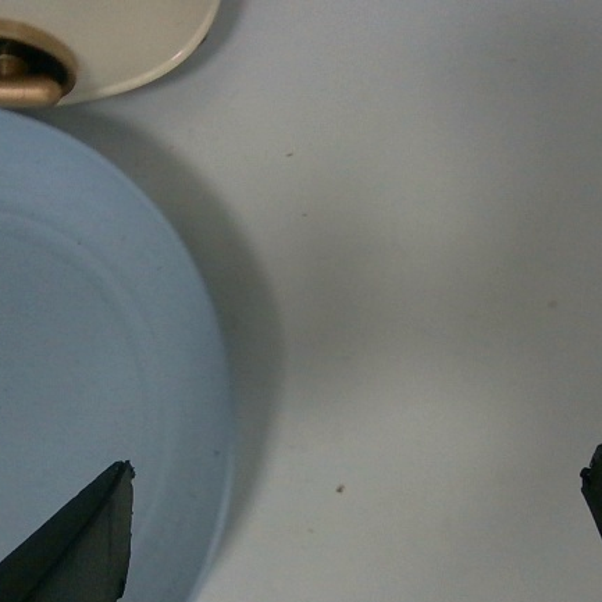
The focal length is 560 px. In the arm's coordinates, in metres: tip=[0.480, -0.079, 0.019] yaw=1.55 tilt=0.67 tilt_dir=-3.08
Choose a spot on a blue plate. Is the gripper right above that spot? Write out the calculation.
Blue plate: at (32, 332)
Going straight down, the gripper lands at: (329, 442)
Error right in the picture ≈ -0.110 m
Error up in the picture ≈ 0.039 m
Picture right, in the arm's axes = (cos(yaw), sin(yaw)) = (cos(1.55), sin(1.55)) = (0.021, 1.000)
Picture up, in the arm's axes = (-sin(yaw), cos(yaw)) = (-1.000, 0.021)
Move = error right × picture right + error up × picture up = -0.110 × (0.021, 1.000) + 0.039 × (-1.000, 0.021) = (-0.041, -0.109) m
Goal = tip + move = (0.480, -0.079) + (-0.041, -0.109) = (0.439, -0.188) m
Length of the move = √((-0.041)² + (-0.109)²) = 0.116 m
Lined up (within 0.02 m)? 0.116 ≥ 0.02, so no
